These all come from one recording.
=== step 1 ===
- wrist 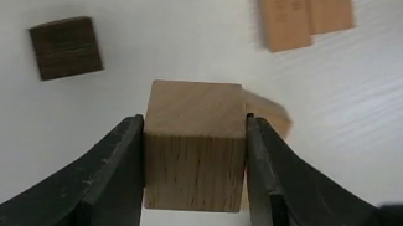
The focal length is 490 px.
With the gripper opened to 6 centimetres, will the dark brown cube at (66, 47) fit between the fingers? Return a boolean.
true

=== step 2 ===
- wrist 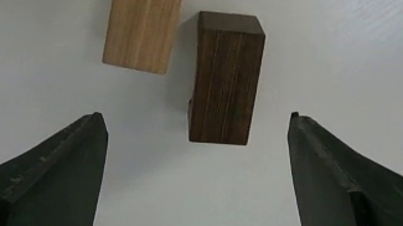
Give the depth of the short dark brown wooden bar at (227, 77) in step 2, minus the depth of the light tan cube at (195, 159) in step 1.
9.9 centimetres

